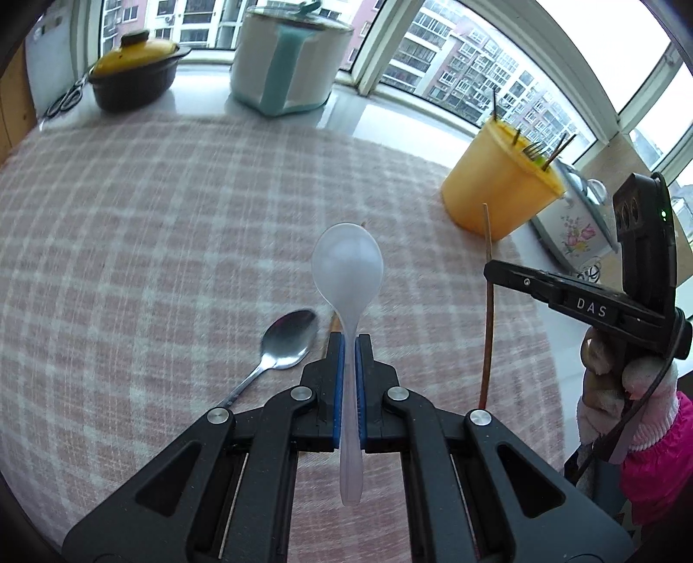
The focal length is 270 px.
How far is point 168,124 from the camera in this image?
0.829 ft

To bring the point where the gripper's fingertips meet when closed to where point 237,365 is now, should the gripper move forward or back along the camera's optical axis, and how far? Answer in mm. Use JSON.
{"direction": "forward", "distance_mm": 42}

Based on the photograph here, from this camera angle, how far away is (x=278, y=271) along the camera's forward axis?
0.221 m

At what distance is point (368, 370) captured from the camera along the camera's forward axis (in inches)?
3.61

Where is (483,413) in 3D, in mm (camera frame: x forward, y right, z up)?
(65, 41, -42)

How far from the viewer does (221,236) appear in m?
0.216

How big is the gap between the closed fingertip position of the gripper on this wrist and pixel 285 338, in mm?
76

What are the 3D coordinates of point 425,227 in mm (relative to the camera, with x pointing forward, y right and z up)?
(319, 96, 58)

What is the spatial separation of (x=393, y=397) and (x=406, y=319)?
0.173 m

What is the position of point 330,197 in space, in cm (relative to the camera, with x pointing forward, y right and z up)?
(28.4, -1.8, 8.3)

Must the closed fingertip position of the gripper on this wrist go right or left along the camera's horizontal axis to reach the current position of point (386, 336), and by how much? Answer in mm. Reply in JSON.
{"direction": "right", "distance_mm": 35}

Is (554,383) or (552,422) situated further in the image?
(554,383)

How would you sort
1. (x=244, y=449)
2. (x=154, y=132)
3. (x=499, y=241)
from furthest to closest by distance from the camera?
1. (x=499, y=241)
2. (x=154, y=132)
3. (x=244, y=449)

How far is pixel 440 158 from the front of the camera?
44.2 centimetres

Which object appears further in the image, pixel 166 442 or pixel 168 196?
pixel 168 196

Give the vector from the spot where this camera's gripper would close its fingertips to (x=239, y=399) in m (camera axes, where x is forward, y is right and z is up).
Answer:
(0.031, -0.076, -0.054)

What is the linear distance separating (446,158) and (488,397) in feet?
1.372

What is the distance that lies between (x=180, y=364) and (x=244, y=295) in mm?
75

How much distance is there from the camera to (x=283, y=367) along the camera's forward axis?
7.19 inches

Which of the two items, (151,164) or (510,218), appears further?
(510,218)

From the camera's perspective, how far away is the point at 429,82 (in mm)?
501

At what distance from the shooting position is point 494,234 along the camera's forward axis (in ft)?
1.161

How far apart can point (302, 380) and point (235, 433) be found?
0.103ft

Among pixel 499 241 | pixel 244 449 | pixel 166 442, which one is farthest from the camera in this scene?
pixel 499 241

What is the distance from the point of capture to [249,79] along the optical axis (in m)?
0.282

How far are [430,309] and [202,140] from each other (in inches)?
12.83

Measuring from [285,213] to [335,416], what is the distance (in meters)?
0.214
